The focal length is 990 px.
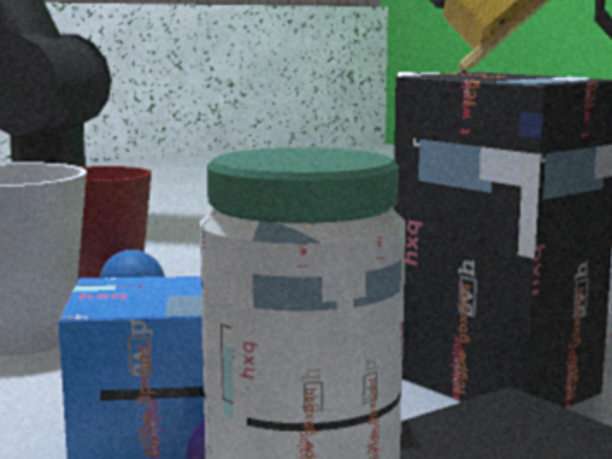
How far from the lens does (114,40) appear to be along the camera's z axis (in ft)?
4.39

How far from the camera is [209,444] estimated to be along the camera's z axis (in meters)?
0.32

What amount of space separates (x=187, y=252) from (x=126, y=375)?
16.82 inches

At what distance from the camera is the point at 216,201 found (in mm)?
300

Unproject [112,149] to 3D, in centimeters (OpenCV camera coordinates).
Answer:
(-26.3, -10.9, 136.3)

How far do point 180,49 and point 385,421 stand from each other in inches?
44.56

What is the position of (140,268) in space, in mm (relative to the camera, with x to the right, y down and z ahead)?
(-106, 25, 635)

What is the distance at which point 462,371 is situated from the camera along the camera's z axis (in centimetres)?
49.8

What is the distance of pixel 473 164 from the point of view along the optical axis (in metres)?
0.47

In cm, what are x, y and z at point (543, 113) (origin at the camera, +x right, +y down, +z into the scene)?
(10.6, -5.2, 44.1)

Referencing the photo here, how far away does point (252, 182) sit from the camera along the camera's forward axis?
0.942 feet

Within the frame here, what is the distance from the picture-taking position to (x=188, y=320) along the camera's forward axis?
402 millimetres

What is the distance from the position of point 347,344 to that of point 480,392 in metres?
0.22

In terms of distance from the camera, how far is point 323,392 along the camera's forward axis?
0.29 meters

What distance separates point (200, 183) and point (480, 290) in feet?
2.39

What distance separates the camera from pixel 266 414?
0.975 ft

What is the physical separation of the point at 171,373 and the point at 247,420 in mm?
112
